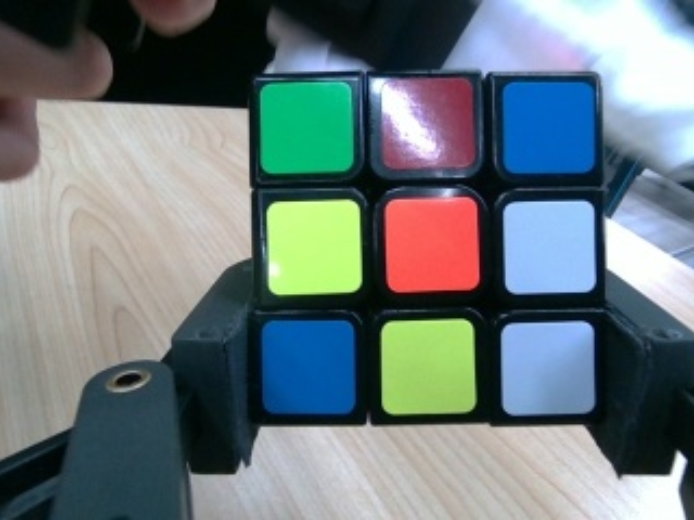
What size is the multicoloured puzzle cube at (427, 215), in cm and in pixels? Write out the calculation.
Real span: about 5.7 cm
Endpoints: (427, 72), (427, 421)
Span in pixels = 421 - 72 = 349 px
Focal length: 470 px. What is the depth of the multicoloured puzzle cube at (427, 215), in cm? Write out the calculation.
Depth = focal length * real span / span in pixels = 470 * 5.7 / 349 = 7.7 cm
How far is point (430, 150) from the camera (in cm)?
7.5
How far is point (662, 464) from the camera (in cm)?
7.2
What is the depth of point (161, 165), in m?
0.34
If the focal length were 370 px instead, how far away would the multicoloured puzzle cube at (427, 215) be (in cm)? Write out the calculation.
Depth = focal length * real span / span in pixels = 370 * 5.7 / 349 = 6.0 cm
